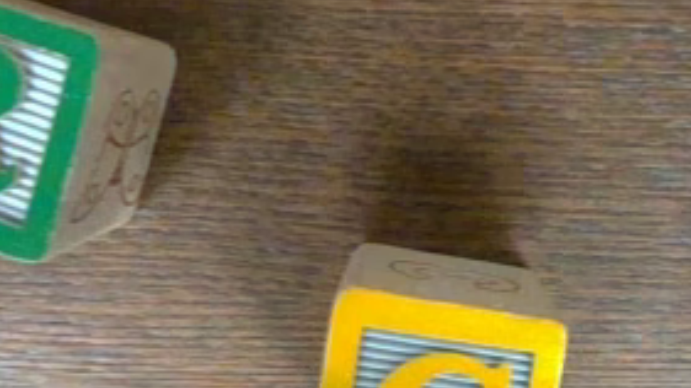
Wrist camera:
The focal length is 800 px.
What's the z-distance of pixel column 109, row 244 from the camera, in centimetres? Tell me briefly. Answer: Relative to the camera, pixel column 109, row 244 sits at a depth of 13.5 centimetres.
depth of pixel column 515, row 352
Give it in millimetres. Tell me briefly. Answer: In this image, the depth of pixel column 515, row 352 is roughly 99 millimetres.
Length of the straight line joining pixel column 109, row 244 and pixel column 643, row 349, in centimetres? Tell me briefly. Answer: Going straight from pixel column 109, row 244 to pixel column 643, row 349 covers 8.9 centimetres.
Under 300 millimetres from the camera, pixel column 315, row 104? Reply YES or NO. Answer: YES
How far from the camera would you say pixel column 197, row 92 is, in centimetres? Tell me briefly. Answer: The estimated depth of pixel column 197, row 92 from the camera is 13.0 centimetres.
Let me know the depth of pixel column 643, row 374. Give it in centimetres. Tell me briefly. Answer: In camera coordinates, pixel column 643, row 374 has a depth of 12.8 centimetres.
